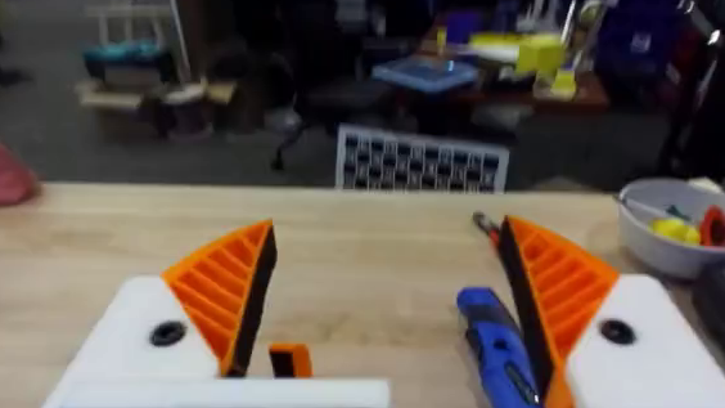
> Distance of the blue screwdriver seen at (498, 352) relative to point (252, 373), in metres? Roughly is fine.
0.2 metres
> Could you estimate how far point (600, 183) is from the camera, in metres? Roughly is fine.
2.5 metres
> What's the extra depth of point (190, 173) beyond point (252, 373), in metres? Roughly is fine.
2.4 metres
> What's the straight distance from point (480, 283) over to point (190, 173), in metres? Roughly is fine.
2.6 metres
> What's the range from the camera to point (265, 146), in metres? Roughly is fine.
3.1 metres
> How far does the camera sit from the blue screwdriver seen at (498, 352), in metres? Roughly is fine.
0.4 metres
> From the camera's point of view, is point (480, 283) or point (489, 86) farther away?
Point (489, 86)
